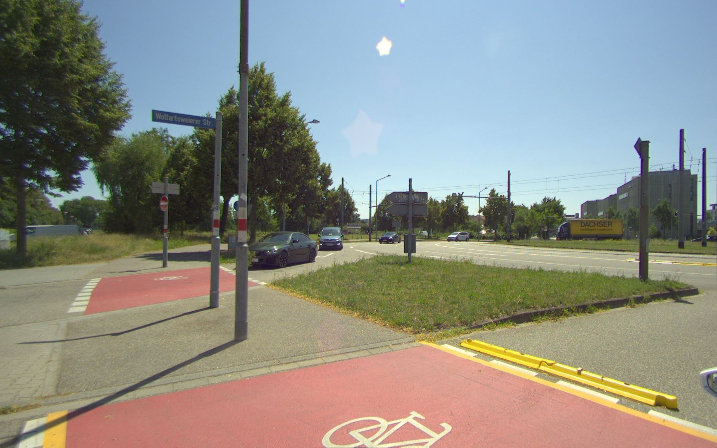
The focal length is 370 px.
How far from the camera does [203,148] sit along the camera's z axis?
2321 centimetres

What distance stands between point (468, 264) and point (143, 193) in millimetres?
33023

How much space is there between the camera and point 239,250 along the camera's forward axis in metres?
21.3

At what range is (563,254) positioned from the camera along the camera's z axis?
19799 millimetres

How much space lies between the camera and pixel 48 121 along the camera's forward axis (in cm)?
1657

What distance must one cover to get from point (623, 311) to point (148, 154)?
37.9 metres

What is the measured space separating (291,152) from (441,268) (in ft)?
45.8

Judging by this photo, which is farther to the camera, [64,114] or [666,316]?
[64,114]

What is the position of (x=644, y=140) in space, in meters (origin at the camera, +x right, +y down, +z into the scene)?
(7.71, -2.25, 10.01)

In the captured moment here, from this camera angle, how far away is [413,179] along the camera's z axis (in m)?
15.5

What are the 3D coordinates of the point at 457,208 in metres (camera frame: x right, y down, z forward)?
(18.79, -3.53, 72.00)

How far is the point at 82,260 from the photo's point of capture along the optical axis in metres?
14.7

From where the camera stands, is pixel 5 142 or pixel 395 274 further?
pixel 5 142

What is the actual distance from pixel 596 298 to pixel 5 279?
14823 mm

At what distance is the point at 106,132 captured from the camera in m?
17.9

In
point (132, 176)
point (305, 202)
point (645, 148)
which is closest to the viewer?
point (645, 148)

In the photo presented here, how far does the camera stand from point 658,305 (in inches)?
283

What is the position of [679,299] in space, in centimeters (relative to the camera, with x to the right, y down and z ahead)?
(675, 150, 780)

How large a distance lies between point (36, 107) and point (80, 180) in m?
3.36

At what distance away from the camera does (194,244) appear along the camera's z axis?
88.1ft

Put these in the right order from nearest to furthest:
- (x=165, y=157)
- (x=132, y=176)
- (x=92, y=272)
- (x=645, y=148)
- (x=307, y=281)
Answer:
(x=307, y=281)
(x=645, y=148)
(x=92, y=272)
(x=132, y=176)
(x=165, y=157)

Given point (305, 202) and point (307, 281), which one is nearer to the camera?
point (307, 281)

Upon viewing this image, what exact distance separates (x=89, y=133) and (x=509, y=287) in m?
18.9
